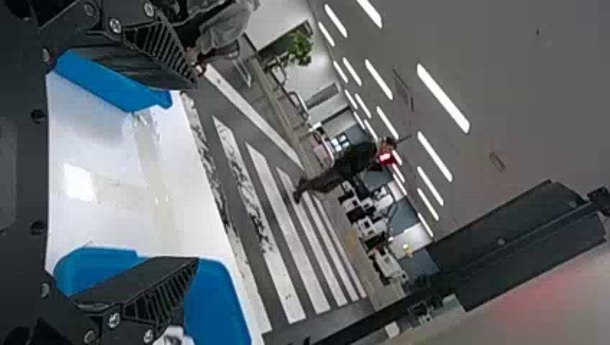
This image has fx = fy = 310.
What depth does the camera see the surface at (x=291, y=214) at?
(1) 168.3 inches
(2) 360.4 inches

(1) 168.3 inches

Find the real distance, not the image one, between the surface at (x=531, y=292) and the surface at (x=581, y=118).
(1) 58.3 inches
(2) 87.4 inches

(1) 58.3 inches

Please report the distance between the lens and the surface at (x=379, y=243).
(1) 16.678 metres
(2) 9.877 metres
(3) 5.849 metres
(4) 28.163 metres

(2) 9.877 metres

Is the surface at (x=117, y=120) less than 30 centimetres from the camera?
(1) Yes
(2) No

(2) No

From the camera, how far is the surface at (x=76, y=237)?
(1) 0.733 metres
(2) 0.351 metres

(2) 0.351 metres

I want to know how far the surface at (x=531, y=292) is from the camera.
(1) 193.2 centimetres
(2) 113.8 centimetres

(1) 193.2 centimetres

